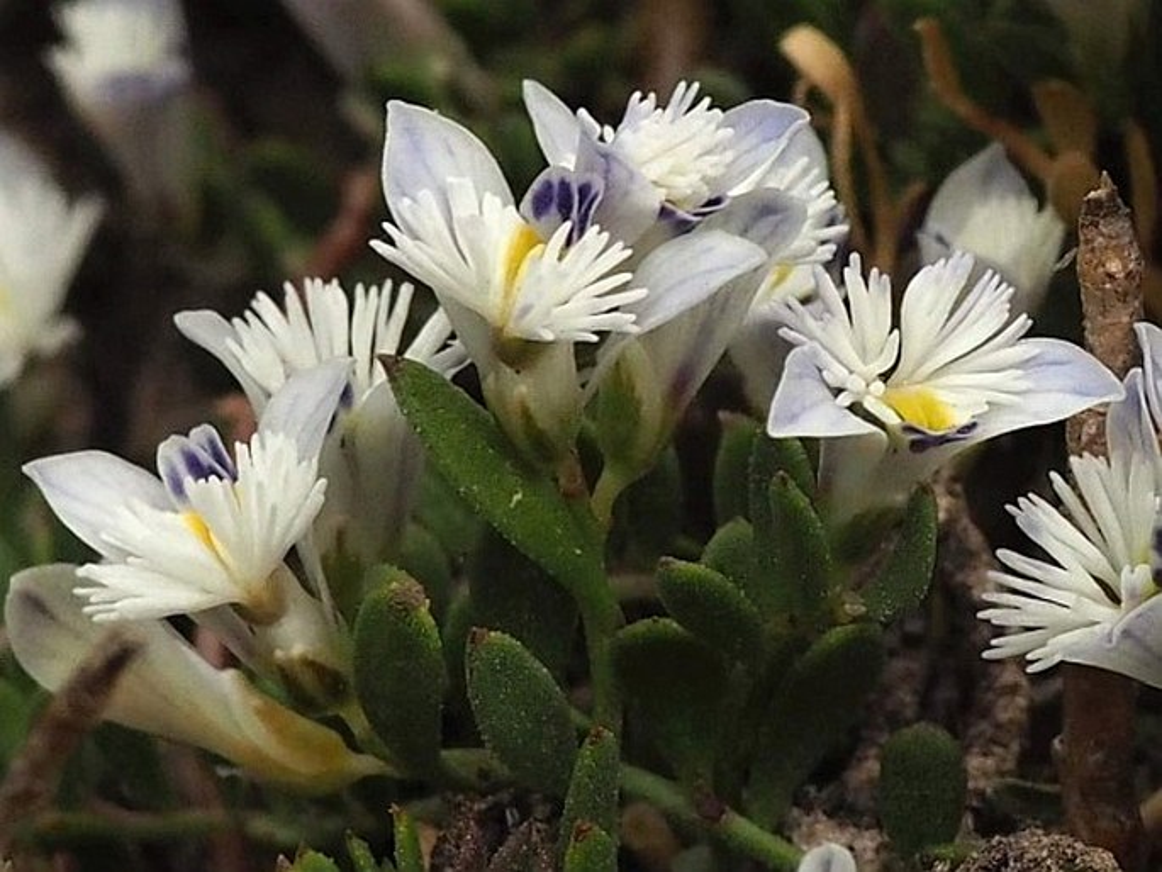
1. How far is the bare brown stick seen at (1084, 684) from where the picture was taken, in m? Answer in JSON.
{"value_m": 0.131}
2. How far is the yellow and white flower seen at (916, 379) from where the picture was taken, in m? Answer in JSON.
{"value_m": 0.125}
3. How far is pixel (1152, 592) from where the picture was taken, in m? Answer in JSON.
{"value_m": 0.120}
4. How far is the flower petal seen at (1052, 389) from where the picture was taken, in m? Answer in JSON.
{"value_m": 0.123}
